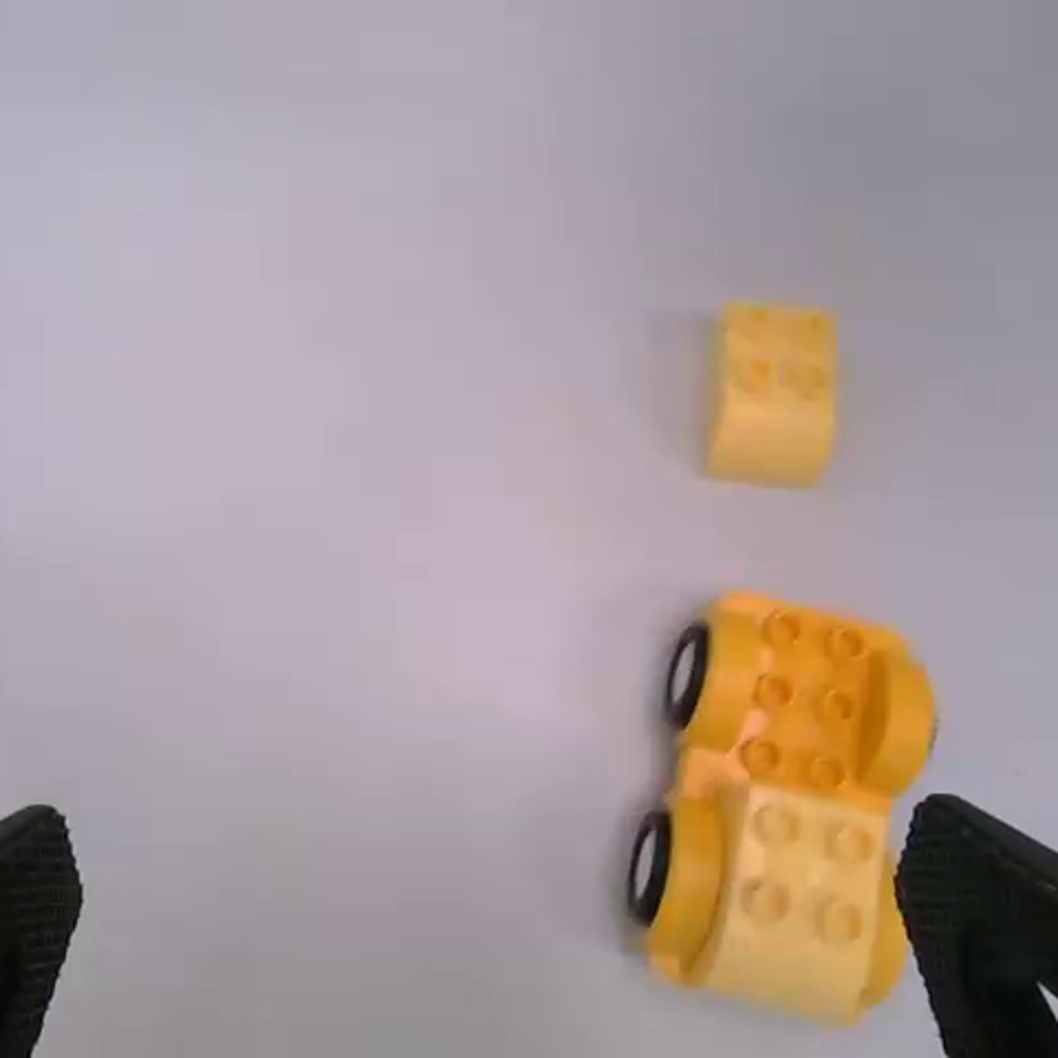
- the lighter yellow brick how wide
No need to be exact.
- Looks like 3 centimeters.
